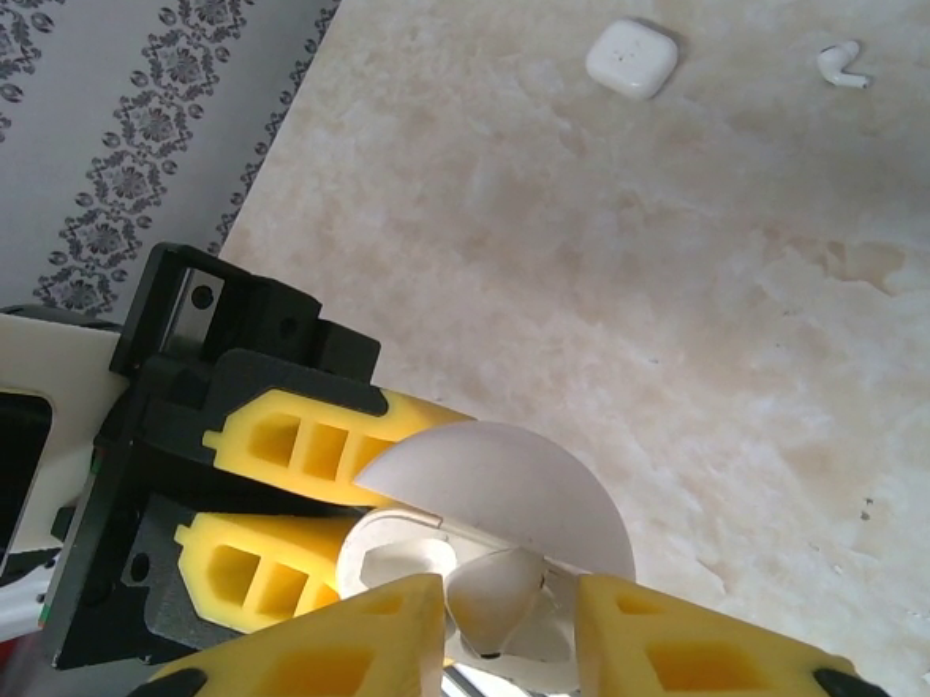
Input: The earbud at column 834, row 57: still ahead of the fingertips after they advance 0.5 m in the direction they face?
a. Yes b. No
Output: b. No
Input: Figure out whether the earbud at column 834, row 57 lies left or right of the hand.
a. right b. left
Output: a. right
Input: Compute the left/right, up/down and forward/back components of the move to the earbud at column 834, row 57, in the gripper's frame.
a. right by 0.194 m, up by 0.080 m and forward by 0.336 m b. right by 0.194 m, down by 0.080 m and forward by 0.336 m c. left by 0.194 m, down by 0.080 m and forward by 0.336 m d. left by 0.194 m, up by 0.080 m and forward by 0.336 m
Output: a. right by 0.194 m, up by 0.080 m and forward by 0.336 m
